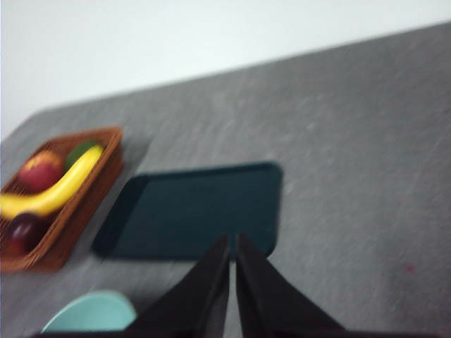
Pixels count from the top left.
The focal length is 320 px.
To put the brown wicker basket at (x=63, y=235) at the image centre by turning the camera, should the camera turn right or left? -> left
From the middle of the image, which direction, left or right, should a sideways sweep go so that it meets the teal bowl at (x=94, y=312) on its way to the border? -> left
